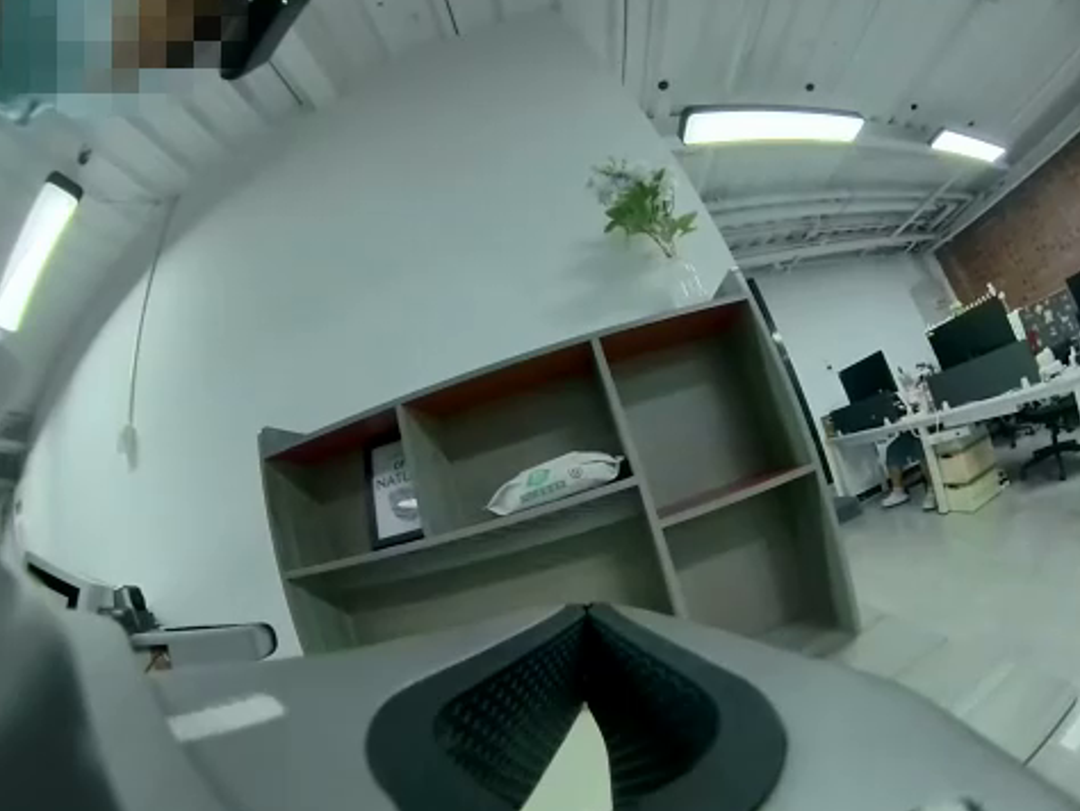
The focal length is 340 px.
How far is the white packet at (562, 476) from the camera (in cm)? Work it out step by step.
True span ≈ 19.1 cm
Endpoints: (489, 503), (613, 458)
Span in pixels = √((613 − 489)² + (503 − 458)²) = 132 px
Distance from the camera = focal length × true span ÷ span in pixels = 340 × 19.1 ÷ 132 = 49.2 cm
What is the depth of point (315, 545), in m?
0.535
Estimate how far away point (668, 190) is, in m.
0.484
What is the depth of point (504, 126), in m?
0.727
